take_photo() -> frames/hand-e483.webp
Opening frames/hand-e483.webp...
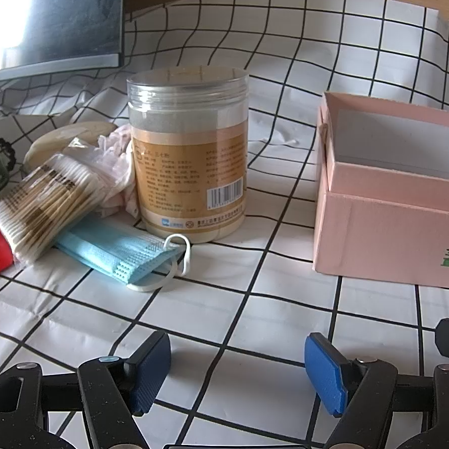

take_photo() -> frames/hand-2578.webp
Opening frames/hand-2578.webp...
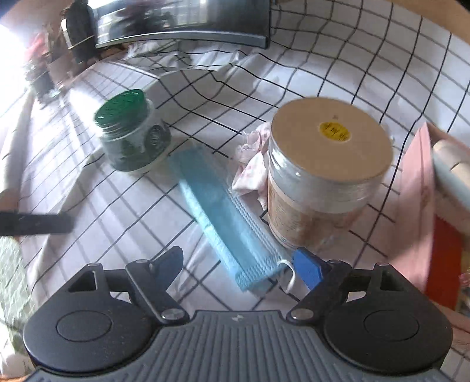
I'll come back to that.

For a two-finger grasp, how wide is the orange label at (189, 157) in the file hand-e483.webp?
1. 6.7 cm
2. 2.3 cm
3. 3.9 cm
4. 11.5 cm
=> 1
